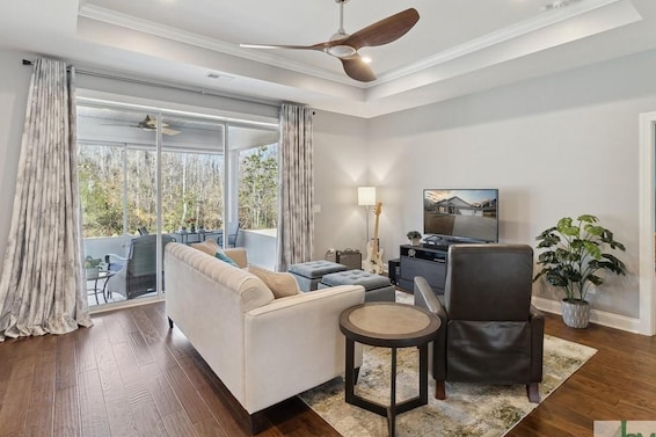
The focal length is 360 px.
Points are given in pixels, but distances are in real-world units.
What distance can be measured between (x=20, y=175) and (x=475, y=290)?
4.17 metres

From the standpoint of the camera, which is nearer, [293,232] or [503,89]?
[503,89]

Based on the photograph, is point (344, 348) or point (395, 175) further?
point (395, 175)

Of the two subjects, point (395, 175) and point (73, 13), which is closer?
point (73, 13)

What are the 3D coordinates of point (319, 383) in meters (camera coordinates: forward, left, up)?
(2.30, 0.05, -1.07)

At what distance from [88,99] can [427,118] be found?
4.39 m

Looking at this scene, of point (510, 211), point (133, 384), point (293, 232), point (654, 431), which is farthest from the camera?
point (293, 232)

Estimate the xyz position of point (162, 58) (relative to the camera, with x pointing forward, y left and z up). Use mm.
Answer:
(3657, 1642, 1596)

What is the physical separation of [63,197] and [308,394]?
126 inches

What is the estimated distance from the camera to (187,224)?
4.88m

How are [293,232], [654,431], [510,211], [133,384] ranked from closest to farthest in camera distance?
[654,431]
[133,384]
[510,211]
[293,232]

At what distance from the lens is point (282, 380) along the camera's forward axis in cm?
214

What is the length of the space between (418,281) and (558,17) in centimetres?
267

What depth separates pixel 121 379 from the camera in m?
2.69

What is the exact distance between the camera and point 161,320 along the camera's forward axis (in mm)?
3933

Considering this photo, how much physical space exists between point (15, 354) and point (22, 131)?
2.08 m

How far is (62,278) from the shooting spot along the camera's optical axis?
3.74 metres

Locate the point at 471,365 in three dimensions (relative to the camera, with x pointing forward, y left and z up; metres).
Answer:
(2.32, -0.96, -0.98)

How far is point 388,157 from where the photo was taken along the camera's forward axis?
6.08 meters

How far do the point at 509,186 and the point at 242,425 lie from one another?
3982 millimetres

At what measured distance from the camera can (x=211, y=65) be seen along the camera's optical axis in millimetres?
3935

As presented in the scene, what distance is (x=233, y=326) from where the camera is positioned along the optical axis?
2143 millimetres

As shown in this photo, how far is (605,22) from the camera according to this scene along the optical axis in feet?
9.49
